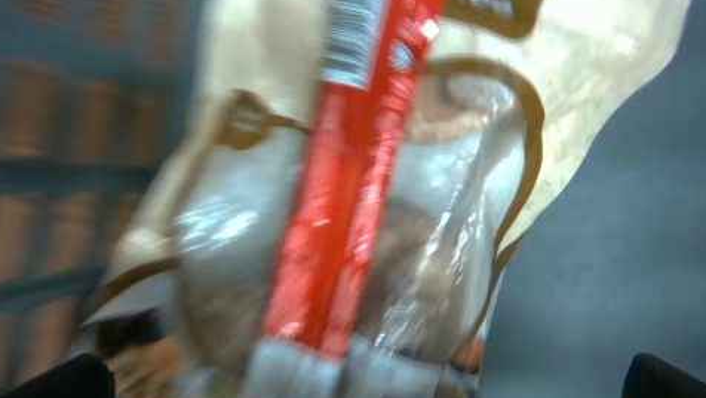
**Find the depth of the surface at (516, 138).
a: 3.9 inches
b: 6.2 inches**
b

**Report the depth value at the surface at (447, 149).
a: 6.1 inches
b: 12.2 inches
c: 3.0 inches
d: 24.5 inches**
a

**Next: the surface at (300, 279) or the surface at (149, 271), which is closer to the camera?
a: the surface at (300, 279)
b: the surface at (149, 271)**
a

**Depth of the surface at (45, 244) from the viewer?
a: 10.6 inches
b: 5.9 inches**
b

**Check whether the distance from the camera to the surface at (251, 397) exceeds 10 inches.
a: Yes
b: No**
b

